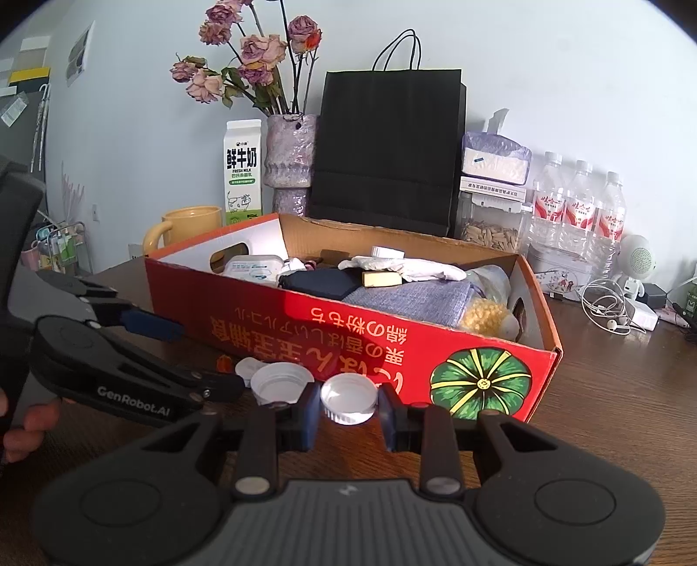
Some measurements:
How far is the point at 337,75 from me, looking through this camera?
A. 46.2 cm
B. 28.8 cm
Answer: A
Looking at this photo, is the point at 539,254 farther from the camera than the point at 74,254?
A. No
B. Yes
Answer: A
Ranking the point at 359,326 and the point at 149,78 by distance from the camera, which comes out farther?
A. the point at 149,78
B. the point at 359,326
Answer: A
